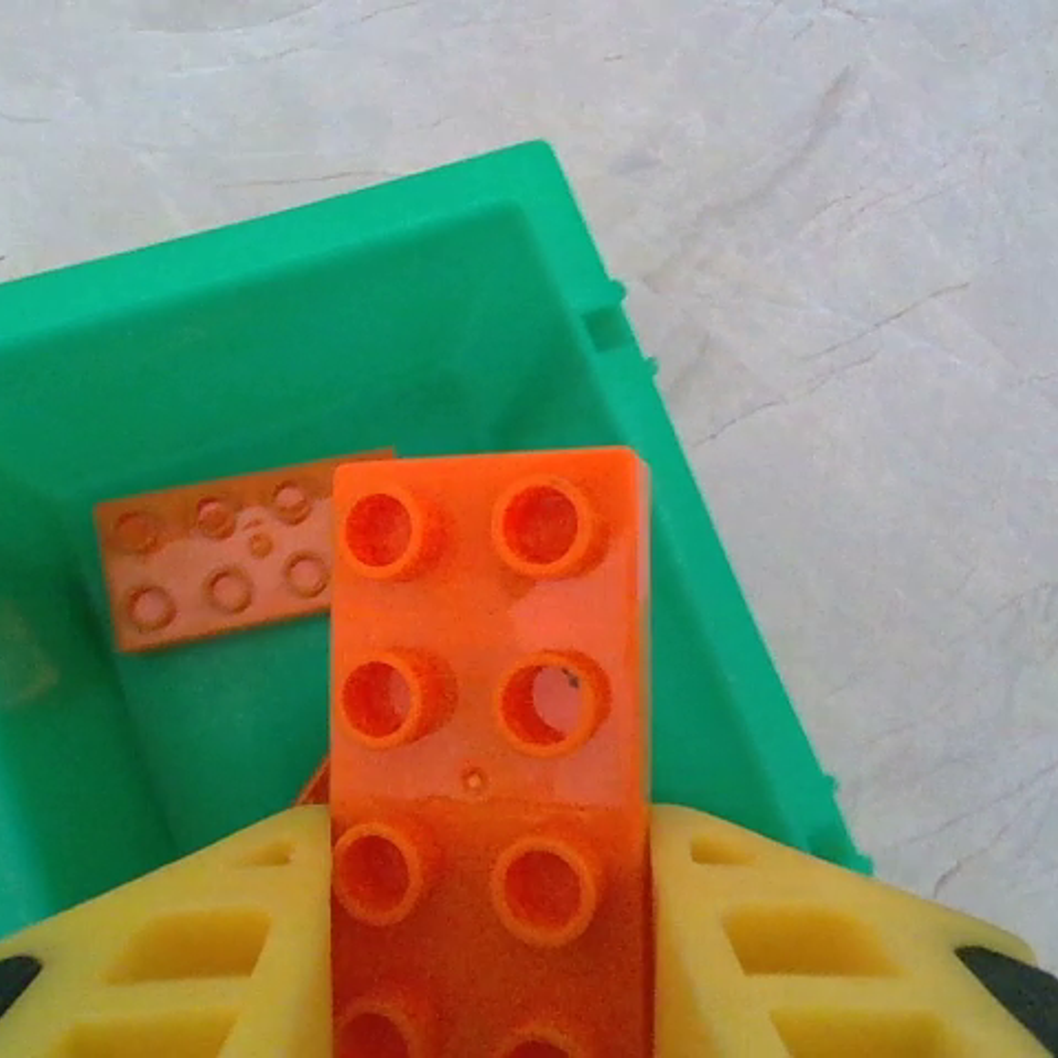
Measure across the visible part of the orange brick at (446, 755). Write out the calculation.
Actual span: about 3.0 cm
Edge pixels: (329, 757), (646, 752)
Span in the image = sqrt((646 - 329)^2 + (757 - 752)^2) = 317 px
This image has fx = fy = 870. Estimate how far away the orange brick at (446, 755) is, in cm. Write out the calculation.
Depth = focal length * actual span / span in the image = 870 * 3.0 / 317 = 8.2 cm
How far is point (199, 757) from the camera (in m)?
0.189
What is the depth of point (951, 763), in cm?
22.1
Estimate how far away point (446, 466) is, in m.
0.084
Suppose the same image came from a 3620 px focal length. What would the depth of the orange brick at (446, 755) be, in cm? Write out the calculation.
Depth = focal length * actual span / span in the image = 3620 * 3.0 / 317 = 34.3 cm
